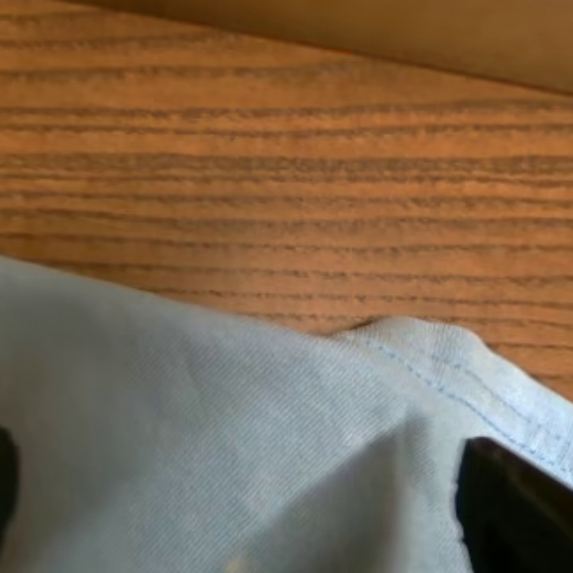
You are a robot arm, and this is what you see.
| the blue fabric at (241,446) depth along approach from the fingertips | 17 millimetres |
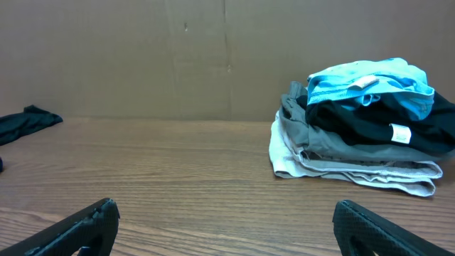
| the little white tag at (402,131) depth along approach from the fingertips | 259 millimetres |
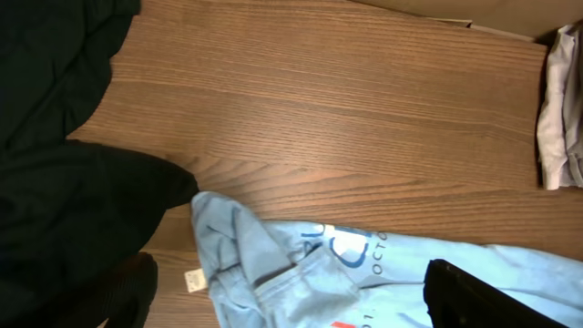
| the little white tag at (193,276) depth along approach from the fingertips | 207 millimetres |
